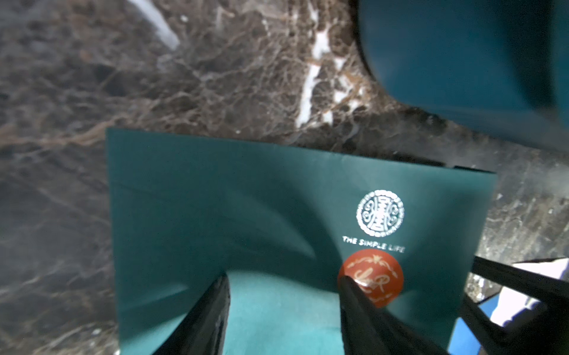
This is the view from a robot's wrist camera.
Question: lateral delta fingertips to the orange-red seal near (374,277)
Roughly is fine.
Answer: 5 centimetres to the right

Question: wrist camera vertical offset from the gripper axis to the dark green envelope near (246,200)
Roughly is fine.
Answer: 4 centimetres up

